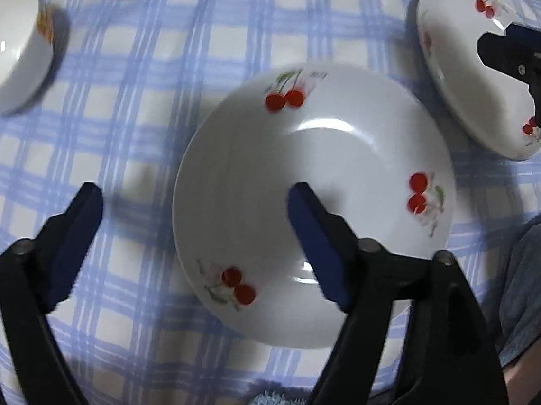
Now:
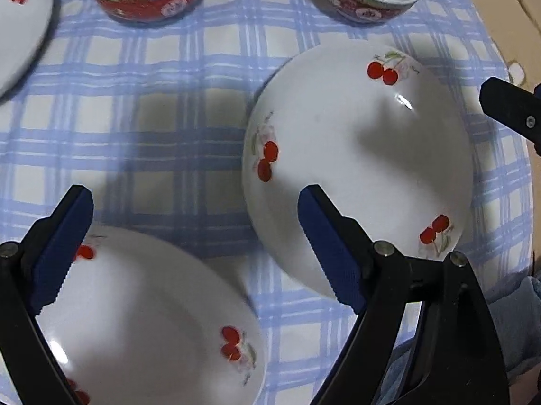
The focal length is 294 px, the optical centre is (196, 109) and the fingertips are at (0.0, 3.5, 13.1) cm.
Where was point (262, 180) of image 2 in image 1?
[429, 54]
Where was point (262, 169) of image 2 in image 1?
[427, 48]
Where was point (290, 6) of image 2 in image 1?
out of view
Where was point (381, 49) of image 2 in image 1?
out of view
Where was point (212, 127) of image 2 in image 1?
[387, 16]
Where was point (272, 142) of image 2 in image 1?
[428, 33]
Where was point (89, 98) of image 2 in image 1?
out of view
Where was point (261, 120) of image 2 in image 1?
[421, 13]
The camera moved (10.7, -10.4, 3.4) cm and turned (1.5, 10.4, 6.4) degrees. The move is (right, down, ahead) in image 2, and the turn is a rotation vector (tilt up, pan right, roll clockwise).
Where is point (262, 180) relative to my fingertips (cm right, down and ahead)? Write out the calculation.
Same point in image 1: (429, 54)
Lens distortion: too large to triangulate
Depth ~ 18.0 cm
Right of the camera ~ 4.2 cm
Down from the camera ~ 4.5 cm
Offset = (right, down, depth) - fingertips = (4.2, 4.5, 18.0) - (0.0, 3.5, 13.1) = (4.2, 1.0, 4.9) cm
Between the fingers? no
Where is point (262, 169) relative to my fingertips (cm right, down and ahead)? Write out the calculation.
Same point in image 1: (427, 48)
Lens distortion: too large to triangulate
Depth ~ 18.3 cm
Right of the camera ~ 4.3 cm
Down from the camera ~ 3.9 cm
Offset = (right, down, depth) - fingertips = (4.3, 3.9, 18.3) - (0.0, 3.5, 13.1) = (4.3, 0.4, 5.2) cm
Between the fingers? no
